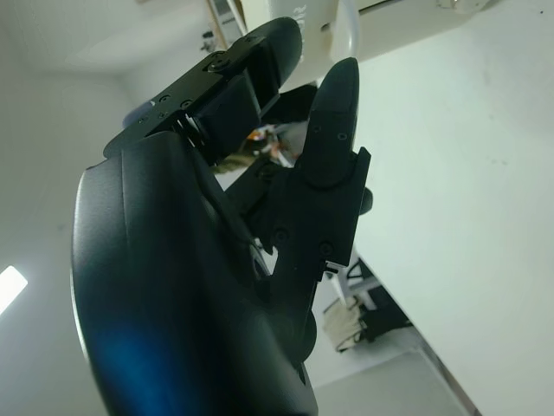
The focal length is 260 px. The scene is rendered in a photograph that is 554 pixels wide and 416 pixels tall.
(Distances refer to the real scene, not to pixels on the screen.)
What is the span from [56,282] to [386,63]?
8.934 ft

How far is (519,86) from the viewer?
0.184m

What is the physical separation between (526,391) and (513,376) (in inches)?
0.82

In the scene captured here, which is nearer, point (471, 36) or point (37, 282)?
point (471, 36)

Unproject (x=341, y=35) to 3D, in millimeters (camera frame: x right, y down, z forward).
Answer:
(37, -87, 134)

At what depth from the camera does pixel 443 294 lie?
1.366ft

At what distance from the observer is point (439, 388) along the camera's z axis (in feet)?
4.228

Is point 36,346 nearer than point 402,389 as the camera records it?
No

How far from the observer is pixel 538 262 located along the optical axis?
227 millimetres

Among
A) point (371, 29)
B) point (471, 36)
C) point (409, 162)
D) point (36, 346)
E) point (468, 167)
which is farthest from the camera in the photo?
point (36, 346)

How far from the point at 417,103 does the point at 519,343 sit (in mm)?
303

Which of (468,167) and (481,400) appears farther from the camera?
(481,400)

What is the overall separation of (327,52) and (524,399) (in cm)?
48.0

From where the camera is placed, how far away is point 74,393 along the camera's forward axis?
1950 millimetres

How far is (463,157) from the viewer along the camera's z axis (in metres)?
0.264

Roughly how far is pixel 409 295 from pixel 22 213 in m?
2.673

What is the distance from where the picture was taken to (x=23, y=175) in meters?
2.053

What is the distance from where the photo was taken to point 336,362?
1547 mm

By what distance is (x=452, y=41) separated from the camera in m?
0.221

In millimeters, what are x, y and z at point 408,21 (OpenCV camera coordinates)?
(84, -109, 154)

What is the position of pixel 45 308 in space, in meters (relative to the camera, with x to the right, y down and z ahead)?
(-1.744, 0.829, 1.964)

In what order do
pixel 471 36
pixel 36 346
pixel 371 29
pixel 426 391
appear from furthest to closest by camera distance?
pixel 36 346
pixel 426 391
pixel 471 36
pixel 371 29

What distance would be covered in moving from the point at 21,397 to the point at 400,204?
2604 millimetres
